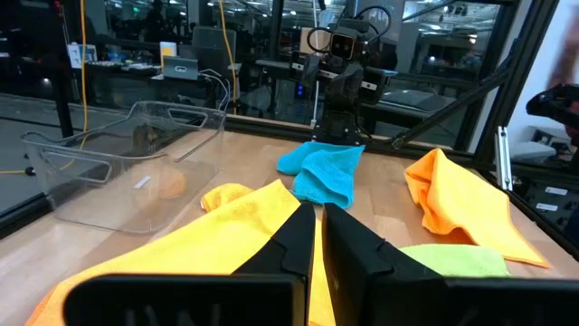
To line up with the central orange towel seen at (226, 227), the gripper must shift left.
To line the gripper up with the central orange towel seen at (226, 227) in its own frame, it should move 92mm left and 141mm down.
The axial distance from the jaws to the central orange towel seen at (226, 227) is 218mm.
